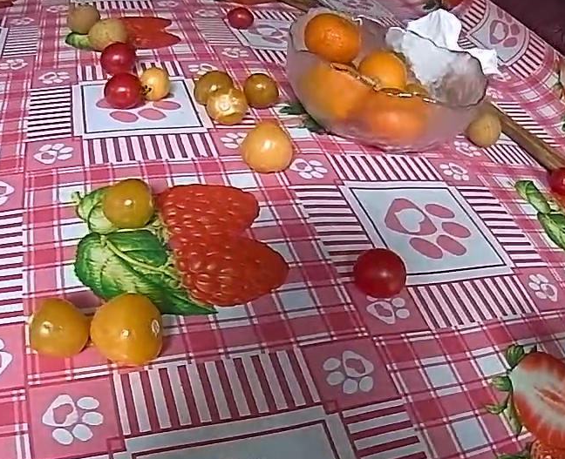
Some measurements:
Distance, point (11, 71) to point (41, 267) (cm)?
approx. 19.3cm
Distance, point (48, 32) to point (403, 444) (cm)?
approx. 38.3cm
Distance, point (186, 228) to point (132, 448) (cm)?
approx. 10.4cm
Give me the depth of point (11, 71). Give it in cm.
approx. 32.0cm
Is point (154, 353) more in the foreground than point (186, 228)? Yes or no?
yes
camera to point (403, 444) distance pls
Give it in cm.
approx. 17.1cm
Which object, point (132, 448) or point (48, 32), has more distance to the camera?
point (48, 32)
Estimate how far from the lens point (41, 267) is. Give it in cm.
approx. 19.8cm
